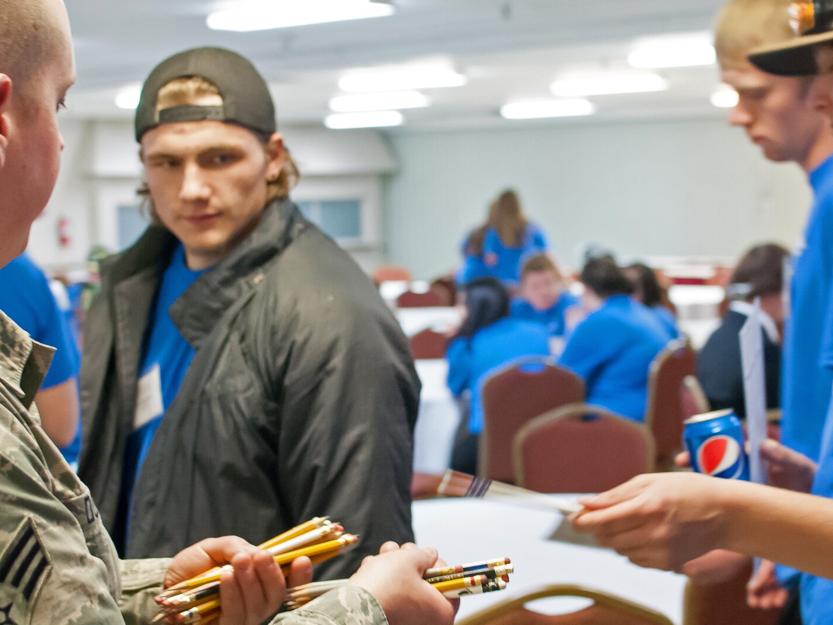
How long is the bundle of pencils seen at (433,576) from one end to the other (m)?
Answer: around 0.19m
